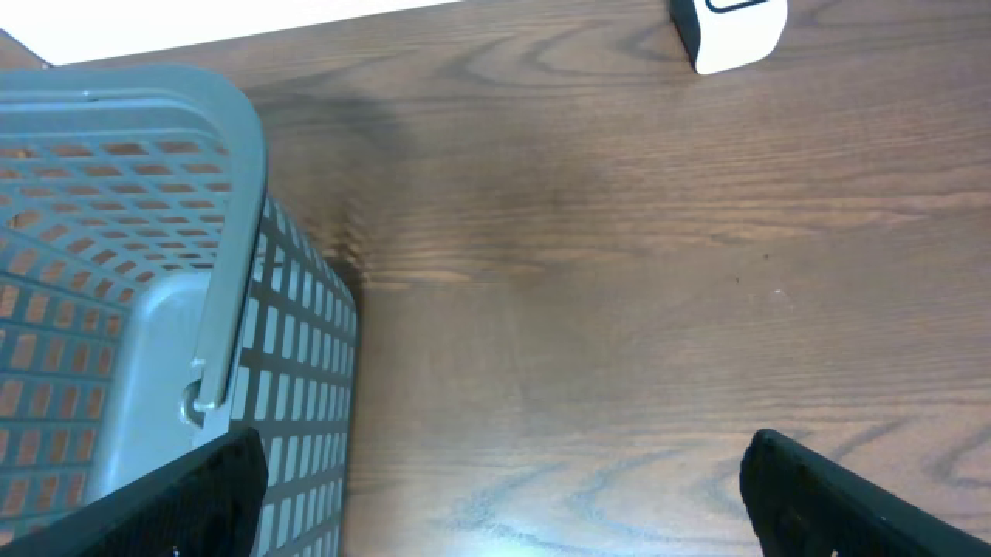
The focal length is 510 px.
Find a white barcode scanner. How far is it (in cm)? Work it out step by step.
Position in the image: (731, 30)
Endpoints: (682, 37), (779, 37)
Apparent size = 779 - 682 = 97 px
Physical size ≈ 9.6 cm
Depth = focal length · physical size / apparent size = 510 · 9.6 / 97 = 50.5 cm
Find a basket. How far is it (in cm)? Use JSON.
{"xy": [180, 317], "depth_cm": 49.7}
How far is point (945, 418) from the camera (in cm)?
43.2
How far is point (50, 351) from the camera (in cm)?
40.9
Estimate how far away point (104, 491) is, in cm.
44.6
